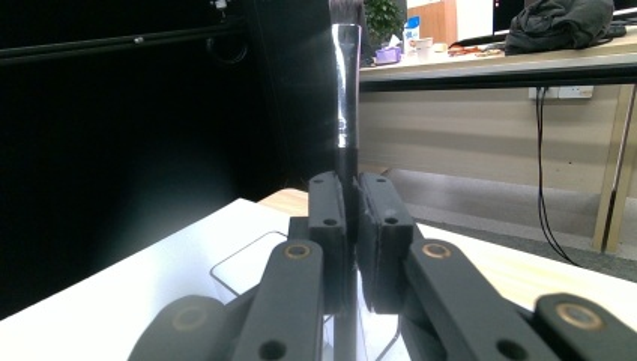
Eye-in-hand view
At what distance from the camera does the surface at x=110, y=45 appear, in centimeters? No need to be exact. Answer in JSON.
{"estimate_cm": 103}
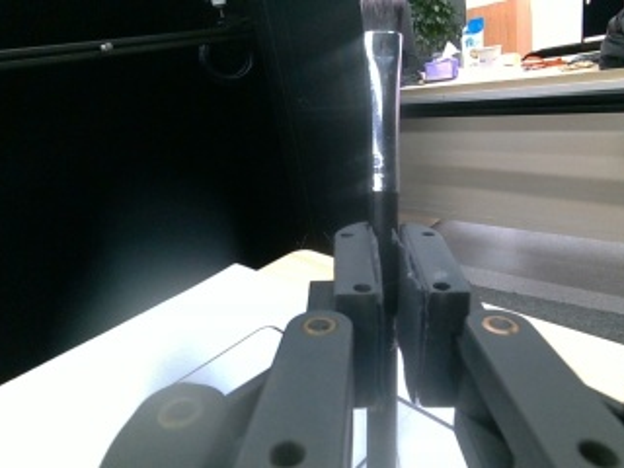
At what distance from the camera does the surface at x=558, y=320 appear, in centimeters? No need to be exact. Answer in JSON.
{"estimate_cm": 129}
